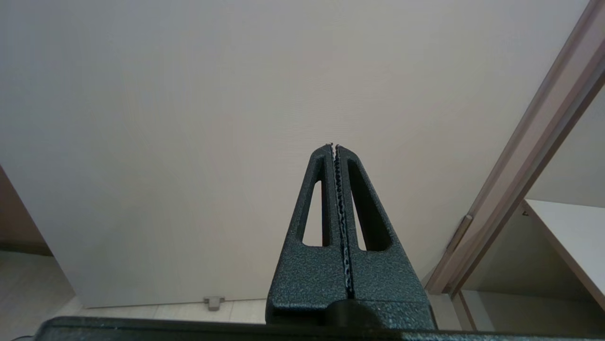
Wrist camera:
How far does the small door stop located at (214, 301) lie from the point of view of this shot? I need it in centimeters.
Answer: About 78.3 centimeters from the camera.
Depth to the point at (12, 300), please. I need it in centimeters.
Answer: Maybe 79.8 centimeters.
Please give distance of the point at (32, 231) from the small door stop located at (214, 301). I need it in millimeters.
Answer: 588 millimeters
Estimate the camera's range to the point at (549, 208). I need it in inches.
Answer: It's roughly 23.1 inches from the lens.
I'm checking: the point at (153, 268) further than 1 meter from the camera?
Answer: no
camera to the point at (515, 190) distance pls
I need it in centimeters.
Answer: Roughly 60.1 centimeters from the viewpoint.
